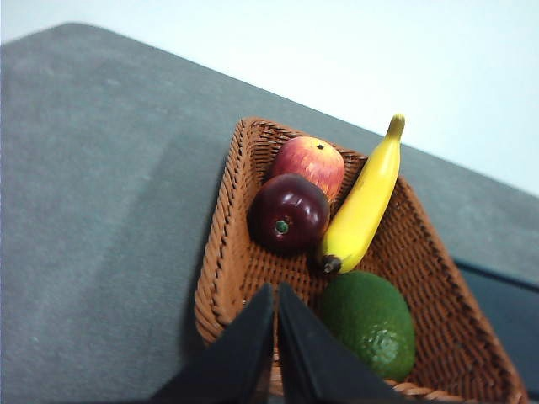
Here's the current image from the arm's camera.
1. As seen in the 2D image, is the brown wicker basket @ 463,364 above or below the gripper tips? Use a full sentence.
The brown wicker basket @ 463,364 appears below the gripper tips in the 2D image.
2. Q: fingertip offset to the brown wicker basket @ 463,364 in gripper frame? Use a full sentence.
Along the gripper's own axes, the brown wicker basket @ 463,364 is offset from the fingertips by 12.0 cm right, 11.4 cm down and 9.2 cm forward.
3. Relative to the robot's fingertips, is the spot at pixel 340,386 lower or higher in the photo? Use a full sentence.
The spot at pixel 340,386 is lower in the photo.
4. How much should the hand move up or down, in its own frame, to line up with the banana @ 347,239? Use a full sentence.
In the tool frame, the vertical correction needed to align with the banana @ 347,239 is 6.2 cm down.
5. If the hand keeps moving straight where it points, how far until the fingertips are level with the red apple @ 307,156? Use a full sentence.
The red apple @ 307,156 lies ahead of the gripper tips, along the gripper axis, by 23.2 cm.
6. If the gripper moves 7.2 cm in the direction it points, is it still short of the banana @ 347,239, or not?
yes
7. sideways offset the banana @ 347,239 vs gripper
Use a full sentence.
The left/right displacement of the banana @ 347,239 relative to the tool tip is 5.5 cm right.
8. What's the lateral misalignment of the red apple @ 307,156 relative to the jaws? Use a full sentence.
The sideways correction needed to align the end effector with the red apple @ 307,156 is 2.8 cm right.
